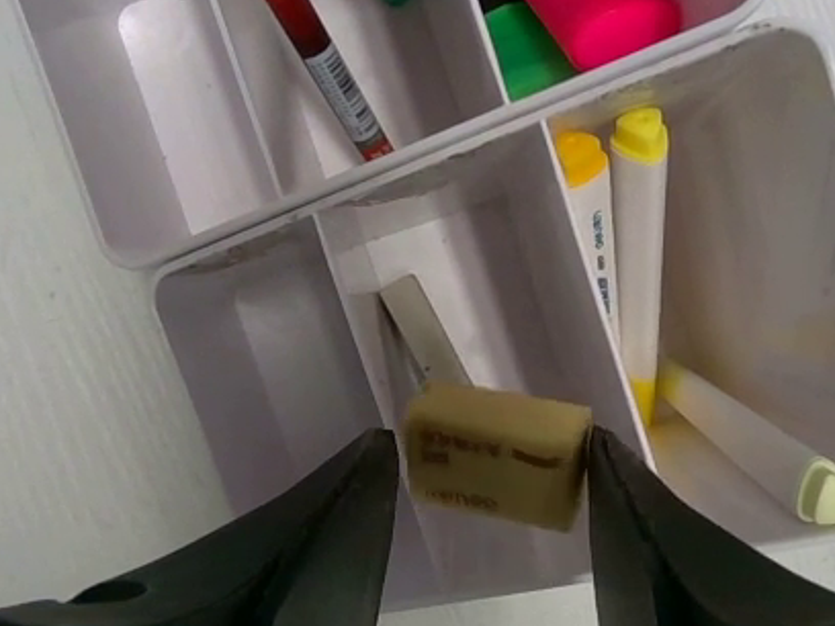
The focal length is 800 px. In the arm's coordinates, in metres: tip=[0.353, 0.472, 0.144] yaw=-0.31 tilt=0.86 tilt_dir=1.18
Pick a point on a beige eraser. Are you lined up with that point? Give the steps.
Beige eraser: at (490, 453)
Going straight down, the gripper lands at: (490, 447)
Gap right in the picture ≈ -0.001 m
Gap up in the picture ≈ 0.000 m
Picture right, in the arm's axes = (cos(yaw), sin(yaw)) = (cos(-0.31), sin(-0.31)) = (0.952, -0.305)
Picture up, in the arm's axes = (-sin(yaw), cos(yaw)) = (0.305, 0.952)
Move = gap right * picture right + gap up * picture up = -0.001 * (0.952, -0.305) + 0.000 * (0.305, 0.952) = (-0.001, 0.000) m
Goal = tip + move = (0.353, 0.472) + (-0.001, 0.000) = (0.352, 0.472) m
Length of the move = sqrt((-0.001)^2 + 0.000^2) = 0.001 m
Lined up (within 0.02 m)? 0.001 < 0.02, so yes
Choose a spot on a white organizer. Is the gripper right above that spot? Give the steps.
White organizer: at (222, 172)
Going straight down, the gripper lands at: (490, 447)
Gap right in the picture ≈ -0.081 m
Gap up in the picture ≈ 0.072 m
Picture right, in the arm's axes = (cos(yaw), sin(yaw)) = (cos(-0.31), sin(-0.31)) = (0.952, -0.305)
Picture up, in the arm's axes = (-sin(yaw), cos(yaw)) = (0.305, 0.952)
Move = gap right * picture right + gap up * picture up = -0.081 * (0.952, -0.305) + 0.072 * (0.305, 0.952) = (-0.055, 0.093) m
Goal = tip + move = (0.353, 0.472) + (-0.055, 0.093) = (0.298, 0.565) m
Length of the move = sqrt((-0.055)^2 + 0.093^2) = 0.108 m
Lined up (within 0.02 m)? 0.108 >= 0.02, so no
